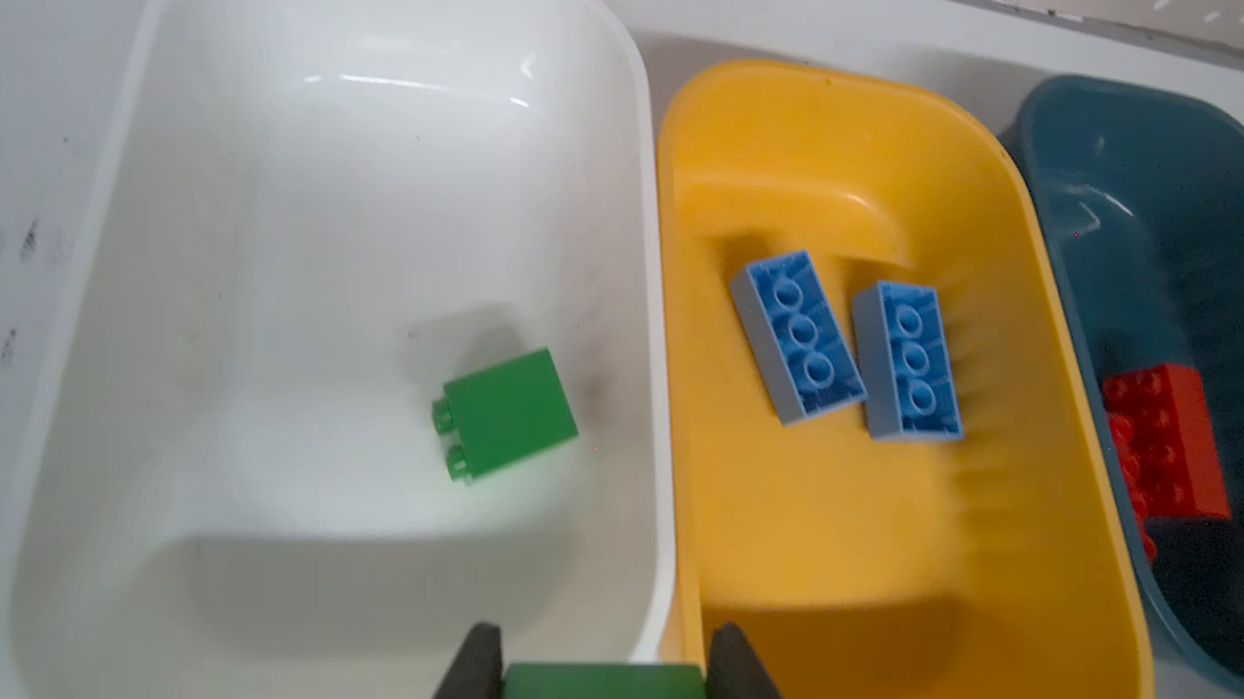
Operator: In this gripper camera view, is the blue studded plastic brick located at [811, 377] too wide to fit between fingers that open to 0.017 m?
a. No
b. Yes
Robot: b
Operator: In the picture, would the white container located at [375, 213] be moved right or left to get to the yellow tub located at [924, 585]?
a. left
b. right
Robot: b
Operator: In the picture, would the white container located at [375, 213] be moved right or left to get to the blue studded plastic brick located at [811, 377]?
a. left
b. right
Robot: b
